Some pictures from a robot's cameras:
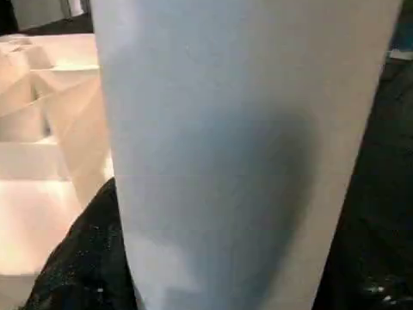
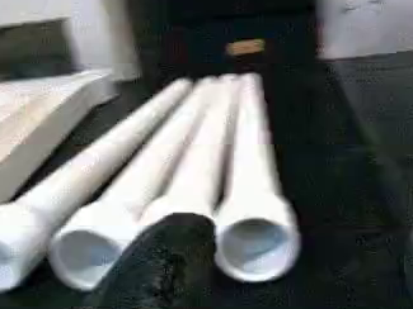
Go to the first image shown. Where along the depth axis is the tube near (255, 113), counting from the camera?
Approximately 44 mm
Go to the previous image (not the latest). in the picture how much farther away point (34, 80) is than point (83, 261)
Approximately 285 mm
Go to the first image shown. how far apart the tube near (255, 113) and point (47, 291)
Approximately 56 mm
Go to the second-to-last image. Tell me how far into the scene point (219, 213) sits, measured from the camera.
Approximately 53 mm
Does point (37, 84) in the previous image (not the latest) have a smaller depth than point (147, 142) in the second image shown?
Yes
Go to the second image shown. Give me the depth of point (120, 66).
Approximately 848 mm
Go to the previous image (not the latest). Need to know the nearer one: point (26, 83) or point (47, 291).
Point (47, 291)
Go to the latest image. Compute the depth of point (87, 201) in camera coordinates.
Approximately 427 mm
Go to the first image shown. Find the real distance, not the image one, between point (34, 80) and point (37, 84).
Approximately 6 mm
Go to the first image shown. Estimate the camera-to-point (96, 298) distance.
Approximately 69 mm
